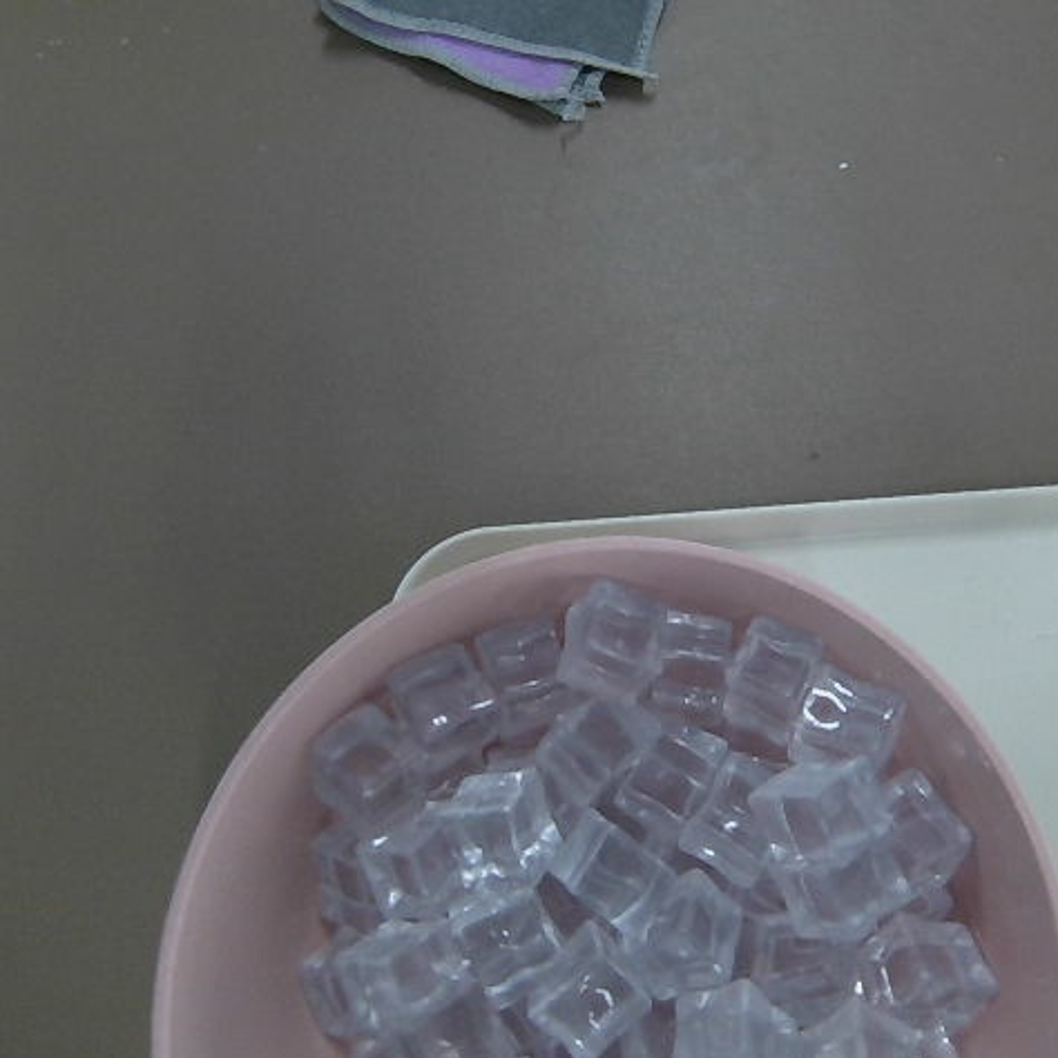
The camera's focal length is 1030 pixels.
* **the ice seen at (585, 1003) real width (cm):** 2.4
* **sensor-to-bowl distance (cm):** 23.9
